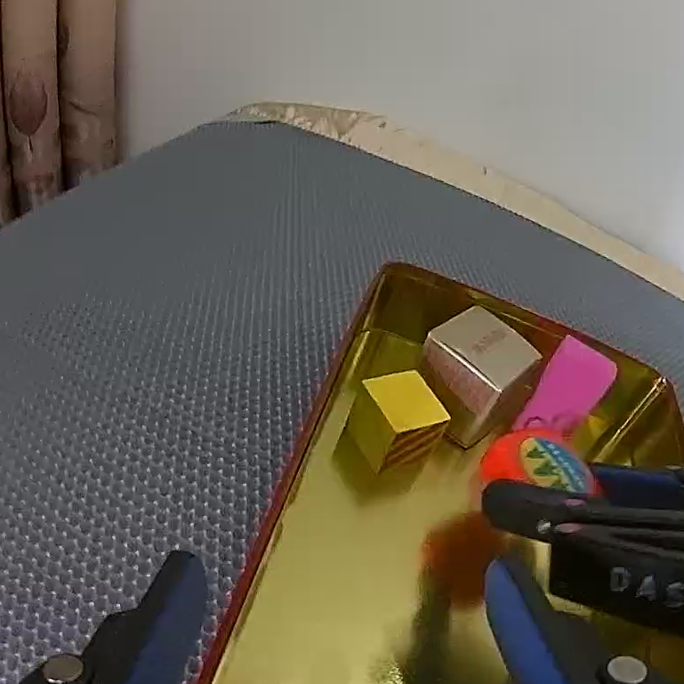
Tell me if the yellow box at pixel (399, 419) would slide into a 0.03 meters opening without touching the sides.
nope
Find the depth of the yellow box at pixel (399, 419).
23.4 centimeters
